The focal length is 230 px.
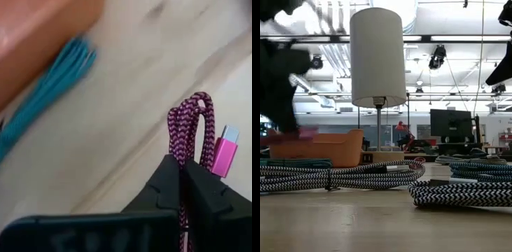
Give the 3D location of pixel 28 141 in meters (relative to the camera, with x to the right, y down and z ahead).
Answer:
(-0.068, 0.011, 0.173)

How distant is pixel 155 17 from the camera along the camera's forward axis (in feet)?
0.629

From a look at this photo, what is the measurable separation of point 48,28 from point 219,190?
0.443 ft

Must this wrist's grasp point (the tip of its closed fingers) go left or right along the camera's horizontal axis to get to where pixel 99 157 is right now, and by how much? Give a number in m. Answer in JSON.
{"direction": "left", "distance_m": 0.046}

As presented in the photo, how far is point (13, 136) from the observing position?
16.5 cm

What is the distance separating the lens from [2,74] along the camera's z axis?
0.145 m

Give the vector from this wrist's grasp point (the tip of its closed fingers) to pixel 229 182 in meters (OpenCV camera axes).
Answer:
(0.049, 0.022, 0.051)

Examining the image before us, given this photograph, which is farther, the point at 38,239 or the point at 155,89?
the point at 155,89

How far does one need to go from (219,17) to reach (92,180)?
0.172 m

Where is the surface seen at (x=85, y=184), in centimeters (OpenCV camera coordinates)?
(-2.7, 4.1, 16.4)

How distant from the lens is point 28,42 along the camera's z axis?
0.142m

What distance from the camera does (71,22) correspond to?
0.161 meters

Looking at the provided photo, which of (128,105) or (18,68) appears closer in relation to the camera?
(18,68)

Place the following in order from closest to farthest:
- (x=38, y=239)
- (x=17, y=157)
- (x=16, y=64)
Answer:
(x=38, y=239), (x=16, y=64), (x=17, y=157)

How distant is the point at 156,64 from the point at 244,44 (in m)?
0.079

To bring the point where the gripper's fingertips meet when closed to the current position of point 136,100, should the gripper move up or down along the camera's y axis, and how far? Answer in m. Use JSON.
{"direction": "up", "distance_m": 0.039}

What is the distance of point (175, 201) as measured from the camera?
6.4cm

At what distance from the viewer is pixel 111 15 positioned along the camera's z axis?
0.194 metres

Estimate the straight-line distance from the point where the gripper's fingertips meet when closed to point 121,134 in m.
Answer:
0.072

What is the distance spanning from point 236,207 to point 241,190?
115 millimetres

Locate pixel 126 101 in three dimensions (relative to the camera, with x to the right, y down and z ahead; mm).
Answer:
(2, -18, 176)

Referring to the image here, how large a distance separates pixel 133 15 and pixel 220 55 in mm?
81

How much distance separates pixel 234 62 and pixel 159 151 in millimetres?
98

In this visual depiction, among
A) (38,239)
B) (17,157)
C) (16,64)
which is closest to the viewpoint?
(38,239)

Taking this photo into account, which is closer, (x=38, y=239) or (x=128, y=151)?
(x=38, y=239)

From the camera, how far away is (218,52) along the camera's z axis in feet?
0.594

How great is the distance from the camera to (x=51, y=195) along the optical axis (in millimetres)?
164
